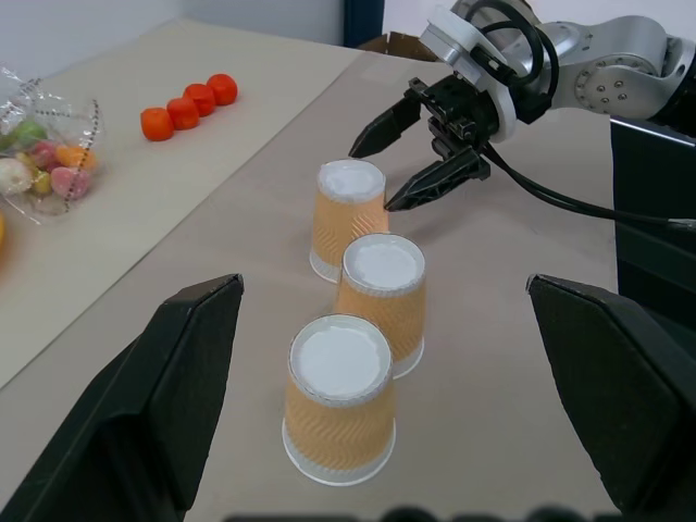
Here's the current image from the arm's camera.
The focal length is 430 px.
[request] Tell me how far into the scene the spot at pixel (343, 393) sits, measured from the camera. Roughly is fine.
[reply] approx. 207 mm
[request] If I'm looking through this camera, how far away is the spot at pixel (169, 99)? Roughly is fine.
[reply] approx. 609 mm
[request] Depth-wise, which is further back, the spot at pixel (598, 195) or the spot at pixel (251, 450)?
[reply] the spot at pixel (598, 195)
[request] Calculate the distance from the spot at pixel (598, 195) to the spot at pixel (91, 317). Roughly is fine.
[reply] approx. 500 mm
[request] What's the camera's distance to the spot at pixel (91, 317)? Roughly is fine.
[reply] approx. 335 mm
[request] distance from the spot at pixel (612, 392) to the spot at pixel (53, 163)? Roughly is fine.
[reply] approx. 516 mm
